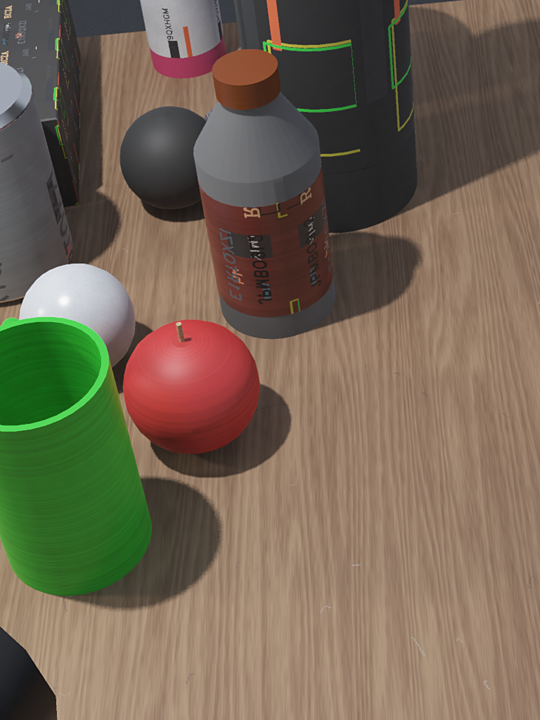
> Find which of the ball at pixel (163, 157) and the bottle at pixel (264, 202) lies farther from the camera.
ball
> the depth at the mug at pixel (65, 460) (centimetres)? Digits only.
57.0
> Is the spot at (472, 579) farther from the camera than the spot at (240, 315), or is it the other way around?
spot at (240, 315)
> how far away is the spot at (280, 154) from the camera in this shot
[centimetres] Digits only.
66.2
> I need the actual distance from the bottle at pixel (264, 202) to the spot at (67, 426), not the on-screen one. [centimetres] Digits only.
16.6
